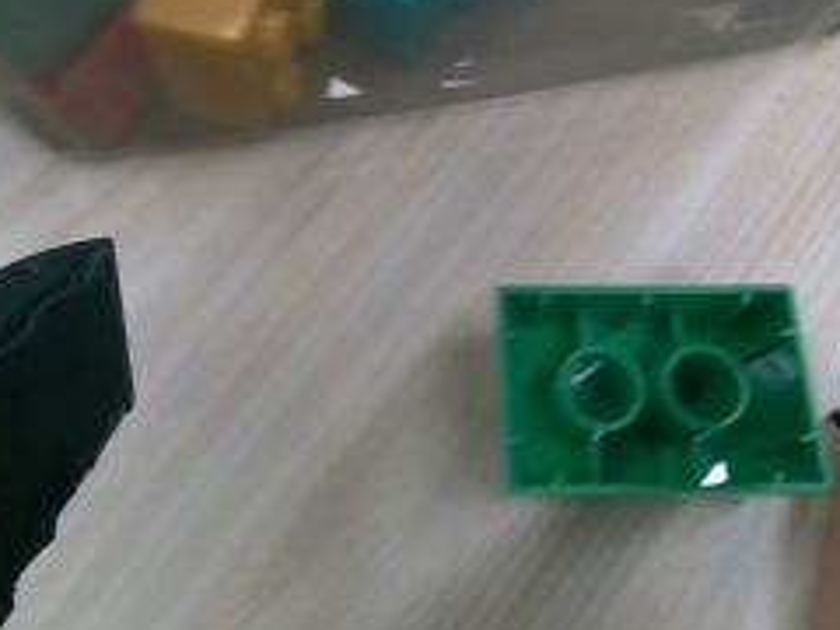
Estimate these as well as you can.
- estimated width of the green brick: 3.1 cm.
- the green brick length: 4.7 cm.
